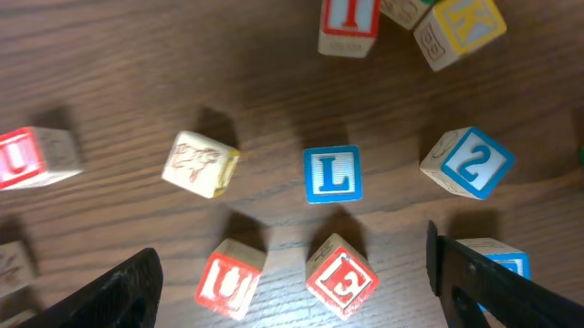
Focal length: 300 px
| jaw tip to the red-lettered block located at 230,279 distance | 8 cm |
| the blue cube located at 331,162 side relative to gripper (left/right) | right |
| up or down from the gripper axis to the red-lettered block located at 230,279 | down |
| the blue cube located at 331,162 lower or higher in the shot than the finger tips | higher |
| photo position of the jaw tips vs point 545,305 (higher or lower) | higher |
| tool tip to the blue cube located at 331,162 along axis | 7 cm |
